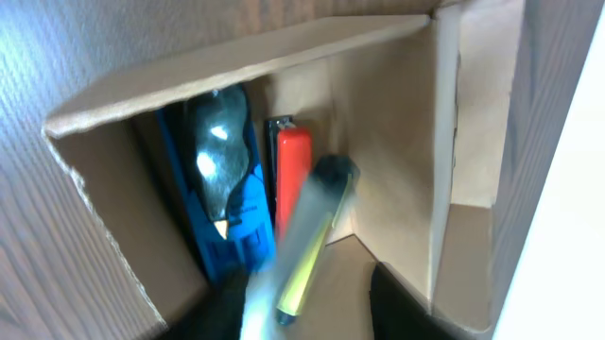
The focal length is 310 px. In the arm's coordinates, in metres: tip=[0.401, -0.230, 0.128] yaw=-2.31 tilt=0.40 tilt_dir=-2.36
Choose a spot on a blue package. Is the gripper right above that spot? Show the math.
Blue package: pixel (247, 250)
Where the gripper would land: (239, 160)
Gap right in the picture ≈ 0.002 m
Gap up in the picture ≈ -0.078 m
Picture right, in the arm's axes = (cos(yaw), sin(yaw)) = (cos(-2.31), sin(-2.31)) = (-0.674, -0.739)
Picture up, in the arm's axes = (-sin(yaw), cos(yaw)) = (0.739, -0.674)
Move = gap right × picture right + gap up × picture up = 0.002 × (-0.674, -0.739) + (-0.078) × (0.739, -0.674) = (-0.059, 0.051) m
Goal = tip + move = (0.401, -0.230) + (-0.059, 0.051) = (0.342, -0.179) m
Distance to move = √((-0.059)² + 0.051²) = 0.078 m
Lined up (within 0.02 m)? 0.078 ≥ 0.02, so no
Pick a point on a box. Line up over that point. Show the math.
Box: pixel (354, 72)
Where the gripper would land: (239, 160)
Gap right in the picture ≈ 0.082 m
Gap up in the picture ≈ 0.039 m
Picture right, in the arm's axes = (cos(yaw), sin(yaw)) = (cos(-2.31), sin(-2.31)) = (-0.674, -0.739)
Picture up, in the arm's axes = (-sin(yaw), cos(yaw)) = (0.739, -0.674)
Move = gap right × picture right + gap up × picture up = 0.082 × (-0.674, -0.739) + 0.039 × (0.739, -0.674) = (-0.026, -0.087) m
Goal = tip + move = (0.401, -0.230) + (-0.026, -0.087) = (0.375, -0.317) m
Distance to move = √((-0.026)² + (-0.087)²) = 0.091 m
Already lined up (within 0.02 m)? 0.091 ≥ 0.02, so no
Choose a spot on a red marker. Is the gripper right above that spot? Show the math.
Red marker: pixel (293, 137)
Where the gripper would land: (239, 160)
Gap right in the picture ≈ 0.033 m
Gap up in the picture ≈ 0.008 m
Picture right, in the arm's axes = (cos(yaw), sin(yaw)) = (cos(-2.31), sin(-2.31)) = (-0.674, -0.739)
Picture up, in the arm's axes = (-sin(yaw), cos(yaw)) = (0.739, -0.674)
Move = gap right × picture right + gap up × picture up = 0.033 × (-0.674, -0.739) + 0.008 × (0.739, -0.674) = (-0.016, -0.030) m
Goal = tip + move = (0.401, -0.230) + (-0.016, -0.030) = (0.385, -0.260) m
Distance to move = √((-0.016)² + (-0.030)²) = 0.034 m
Lined up (within 0.02 m)? 0.034 ≥ 0.02, so no
